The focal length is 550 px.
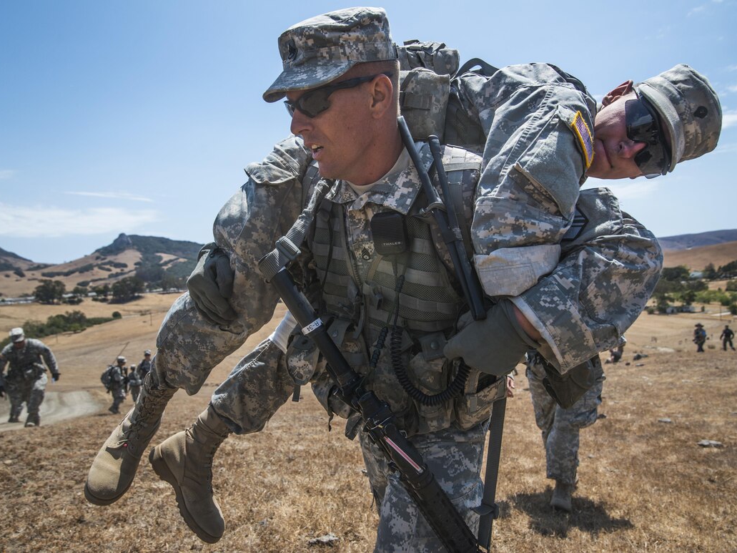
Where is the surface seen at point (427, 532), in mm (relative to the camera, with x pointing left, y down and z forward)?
(-232, 1011, 2152)

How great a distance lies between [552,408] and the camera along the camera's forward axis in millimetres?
5492

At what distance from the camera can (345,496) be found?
4.94 m

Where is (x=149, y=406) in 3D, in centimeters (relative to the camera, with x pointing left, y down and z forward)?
(134, 80, 335)

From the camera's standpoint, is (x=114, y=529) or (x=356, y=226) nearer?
(x=356, y=226)

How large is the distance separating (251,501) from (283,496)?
312 mm

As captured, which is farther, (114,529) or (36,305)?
(36,305)

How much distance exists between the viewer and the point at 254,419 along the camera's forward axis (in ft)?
10.3

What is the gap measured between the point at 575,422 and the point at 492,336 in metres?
3.85

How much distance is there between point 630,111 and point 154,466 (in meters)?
3.30

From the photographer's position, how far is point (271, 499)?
15.5 ft

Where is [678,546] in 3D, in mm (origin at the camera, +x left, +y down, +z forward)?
(-2434, 2119, 4257)

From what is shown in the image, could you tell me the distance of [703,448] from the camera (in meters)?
7.72

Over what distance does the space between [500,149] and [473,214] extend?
26 cm

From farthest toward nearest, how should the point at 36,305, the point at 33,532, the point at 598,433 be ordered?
the point at 36,305 > the point at 598,433 > the point at 33,532

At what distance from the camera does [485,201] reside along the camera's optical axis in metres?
1.90

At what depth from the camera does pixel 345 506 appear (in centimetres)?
465

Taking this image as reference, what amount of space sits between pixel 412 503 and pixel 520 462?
17.6 feet

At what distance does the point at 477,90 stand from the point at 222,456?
498cm

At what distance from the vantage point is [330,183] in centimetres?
261

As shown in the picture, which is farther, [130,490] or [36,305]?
[36,305]

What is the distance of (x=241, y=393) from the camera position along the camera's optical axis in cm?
313

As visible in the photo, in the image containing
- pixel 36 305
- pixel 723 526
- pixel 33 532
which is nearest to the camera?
pixel 33 532
